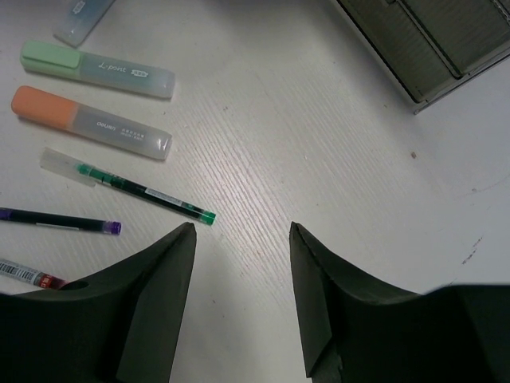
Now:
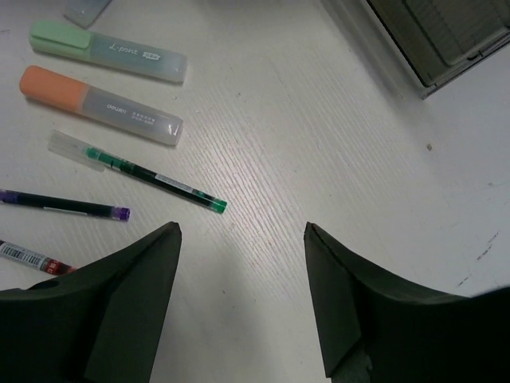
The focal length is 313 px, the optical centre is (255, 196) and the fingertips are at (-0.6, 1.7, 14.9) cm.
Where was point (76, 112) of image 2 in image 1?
[66, 130]
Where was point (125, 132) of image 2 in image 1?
[115, 148]
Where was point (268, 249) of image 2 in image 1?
[257, 259]
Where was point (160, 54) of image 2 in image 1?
[148, 71]
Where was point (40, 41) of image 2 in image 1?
[31, 61]
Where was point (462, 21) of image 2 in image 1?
[452, 40]
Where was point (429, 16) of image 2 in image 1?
[418, 34]
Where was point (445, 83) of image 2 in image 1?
[437, 99]
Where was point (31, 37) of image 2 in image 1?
[22, 58]
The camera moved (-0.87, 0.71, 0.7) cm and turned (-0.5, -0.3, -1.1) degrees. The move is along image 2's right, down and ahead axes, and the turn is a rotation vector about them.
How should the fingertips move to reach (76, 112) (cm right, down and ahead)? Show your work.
In image 1: (66, 130)
Lens distortion: small
Corrected for the turn = (66, 130) rotated by (0.5, 0.3, 1.1) degrees = (69, 124)
Disparity in y = 124 - 112 = 12 px
Pixels from centre = 124 - 196 = -72 px
Depth = (focal length · move down - pixels from centre · move ahead) / disparity = (313 · 0.71 - (-72) · 0.7) / 12 = (222.23 - (-50.4)) / 12 = 272.63 / 12 = 22.7 cm
Right of the camera ≈ -13.2 cm
Down from the camera ≈ -6.1 cm
Offset = (right, down, depth) - fingertips = (-13.2, -6.1, 22.7) - (-0.6, 1.7, 14.9) = (-12.6, -7.8, 7.8) cm
If I closed now, would that point be between the fingertips? no
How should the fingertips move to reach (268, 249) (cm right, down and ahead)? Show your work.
In image 1: (257, 259)
Lens distortion: small
Corrected for the turn = (257, 259) rotated by (0.5, 0.3, 1.1) degrees = (257, 256)
Disparity in x = 257 - 268 = -11 px
Pixels from centre = 257 - 255 = 2 px
Depth = (focal length · move right - pixels from centre · move ahead) / disparity = (313 · (-0.87) - 2 · 0.7) / (-11) = (-272.31 - 1.4) / (-11) = -273.71 / (-11) = 24.9 cm
Right of the camera = (x - centre x) · depth / focal length = (268 - 255) · 24.9 / 313 = 1.0 cm
Down from the camera = (y - centre y) · depth / focal length = (249 - 196) · 24.9 / 313 = 4.2 cm
Offset = (right, down, depth) - fingertips = (1.0, 4.2, 24.9) - (-0.6, 1.7, 14.9) = (1.6, 2.5, 10.0) cm
If I closed now, would that point be between the fingertips? no
